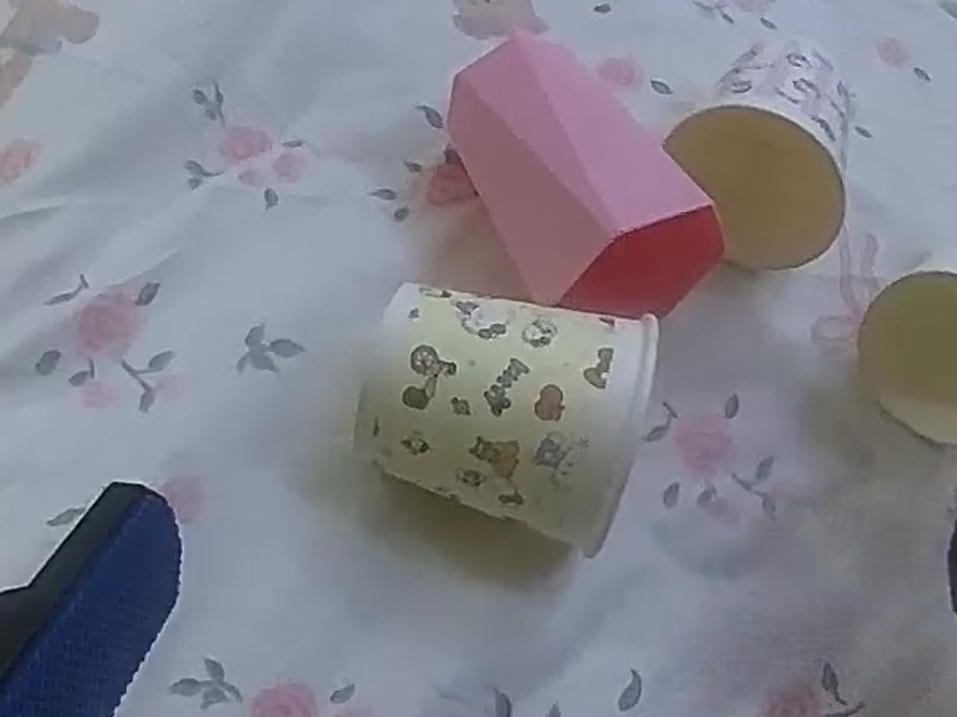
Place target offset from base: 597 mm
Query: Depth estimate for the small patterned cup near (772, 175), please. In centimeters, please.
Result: 31.0 cm
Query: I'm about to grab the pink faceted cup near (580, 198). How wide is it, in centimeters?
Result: 5.9 cm
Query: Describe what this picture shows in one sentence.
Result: Several printed paper cups and a pink faceted container lie on their sides on a white floral cloth, with blue gripper fingers at the edges of the view.
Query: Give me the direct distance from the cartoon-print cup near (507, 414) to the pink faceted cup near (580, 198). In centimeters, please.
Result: 7.3 cm
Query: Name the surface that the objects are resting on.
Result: A white floral cloth
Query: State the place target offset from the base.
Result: The place target offset from the base is 597 mm.
